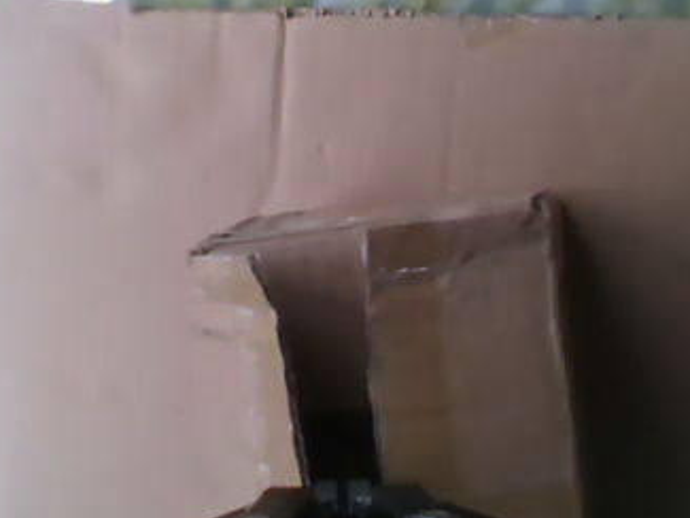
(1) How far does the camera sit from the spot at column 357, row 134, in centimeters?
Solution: 41.4 cm.
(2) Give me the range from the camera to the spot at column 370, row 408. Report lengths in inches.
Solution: 11.2 in.
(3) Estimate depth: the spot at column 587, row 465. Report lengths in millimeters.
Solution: 401 mm.
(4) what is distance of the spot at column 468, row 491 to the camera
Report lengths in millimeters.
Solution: 259 mm.
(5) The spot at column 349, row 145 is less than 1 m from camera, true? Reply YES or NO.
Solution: YES.
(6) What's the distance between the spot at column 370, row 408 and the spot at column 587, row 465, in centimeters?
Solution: 15.5 cm.
